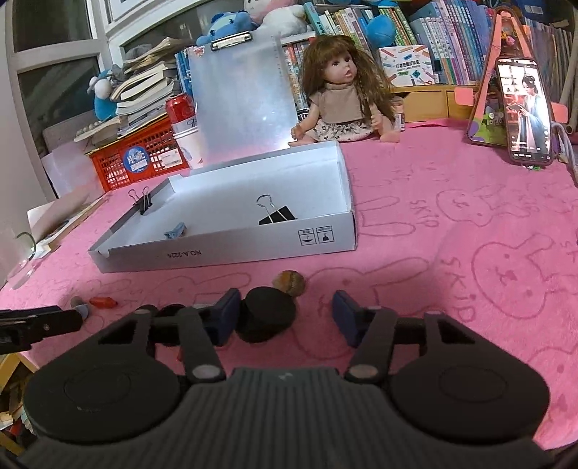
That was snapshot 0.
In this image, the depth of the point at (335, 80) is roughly 18 inches.
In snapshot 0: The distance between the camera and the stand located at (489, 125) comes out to 13 inches.
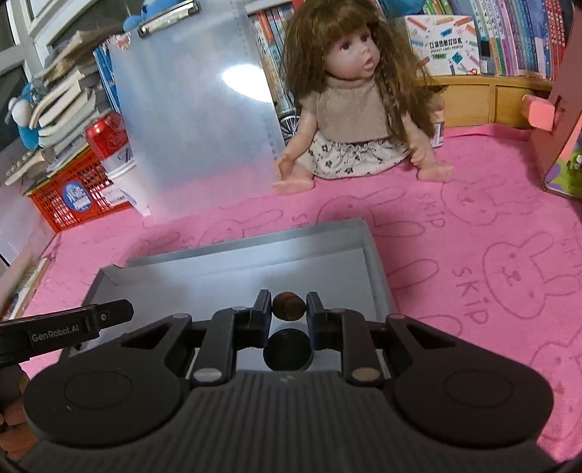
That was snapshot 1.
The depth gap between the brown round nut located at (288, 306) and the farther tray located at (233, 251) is 4 inches.
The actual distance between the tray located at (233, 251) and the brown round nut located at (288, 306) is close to 5 inches.
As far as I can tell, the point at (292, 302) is 5 inches from the camera.
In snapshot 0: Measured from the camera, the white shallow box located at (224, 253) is 9 inches away.
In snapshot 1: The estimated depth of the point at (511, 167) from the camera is 10 inches.
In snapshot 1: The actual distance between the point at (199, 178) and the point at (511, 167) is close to 17 inches.
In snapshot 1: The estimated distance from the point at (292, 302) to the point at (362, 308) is 3 inches.
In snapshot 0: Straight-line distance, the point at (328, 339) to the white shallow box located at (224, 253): 5 inches.
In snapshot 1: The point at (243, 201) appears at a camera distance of 14 inches.
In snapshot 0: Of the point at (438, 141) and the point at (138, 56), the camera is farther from the point at (138, 56).
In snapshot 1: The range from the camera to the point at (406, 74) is 10 inches.
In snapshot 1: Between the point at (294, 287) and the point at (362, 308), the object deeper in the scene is the point at (294, 287).
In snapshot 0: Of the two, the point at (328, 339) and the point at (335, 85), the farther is the point at (335, 85).
